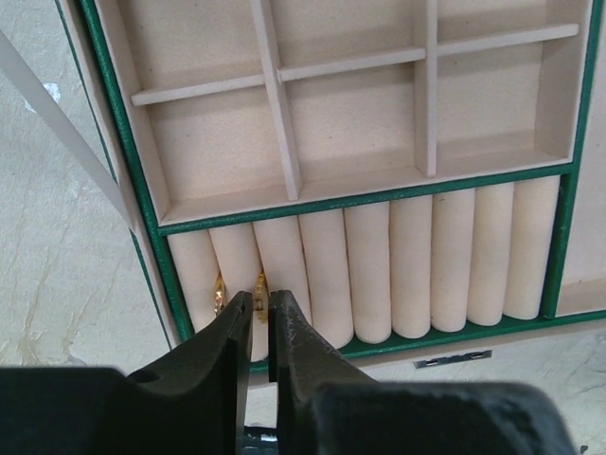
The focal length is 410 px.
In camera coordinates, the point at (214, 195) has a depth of 15.2 centimeters.
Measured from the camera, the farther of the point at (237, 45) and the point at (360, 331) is the point at (360, 331).
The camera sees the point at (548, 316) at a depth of 16.7 centimeters.
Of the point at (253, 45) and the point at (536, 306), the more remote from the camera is the point at (536, 306).
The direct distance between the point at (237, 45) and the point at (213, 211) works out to 5.5 centimeters.
